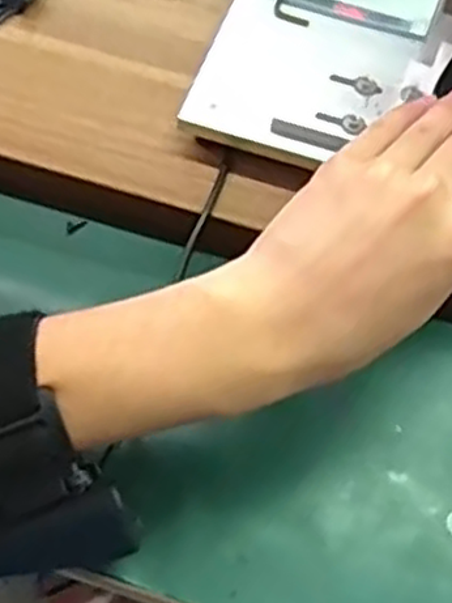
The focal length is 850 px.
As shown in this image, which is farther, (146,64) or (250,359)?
(146,64)

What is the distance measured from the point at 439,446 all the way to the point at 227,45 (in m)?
0.248

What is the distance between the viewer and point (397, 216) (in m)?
0.324

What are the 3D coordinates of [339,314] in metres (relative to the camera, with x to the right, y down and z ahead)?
(0.044, 0.005, 0.328)

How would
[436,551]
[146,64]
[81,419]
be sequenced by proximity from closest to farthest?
[81,419] → [436,551] → [146,64]

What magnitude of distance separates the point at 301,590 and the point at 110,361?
5.80 inches

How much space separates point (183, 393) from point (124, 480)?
3.56 inches

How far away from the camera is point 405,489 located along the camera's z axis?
41.2 centimetres

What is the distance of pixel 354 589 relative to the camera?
0.391 meters

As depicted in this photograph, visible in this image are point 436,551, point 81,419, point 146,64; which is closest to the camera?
point 81,419

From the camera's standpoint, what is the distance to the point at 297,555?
396 mm

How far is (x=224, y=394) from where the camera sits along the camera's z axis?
0.328 meters

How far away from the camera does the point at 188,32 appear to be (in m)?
0.516

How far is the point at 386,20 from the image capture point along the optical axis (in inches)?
19.24

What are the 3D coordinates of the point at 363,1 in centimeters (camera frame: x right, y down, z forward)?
(8.3, -18.0, 49.8)

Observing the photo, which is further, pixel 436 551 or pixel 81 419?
pixel 436 551

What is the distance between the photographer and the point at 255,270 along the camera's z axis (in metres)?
0.339

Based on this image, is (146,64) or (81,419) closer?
(81,419)

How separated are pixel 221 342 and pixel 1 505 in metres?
0.111

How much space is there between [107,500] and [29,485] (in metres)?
0.032

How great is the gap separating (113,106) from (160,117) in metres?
0.028

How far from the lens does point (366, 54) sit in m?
0.475

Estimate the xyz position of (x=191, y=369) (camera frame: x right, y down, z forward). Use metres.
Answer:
(-0.013, 0.025, 0.325)
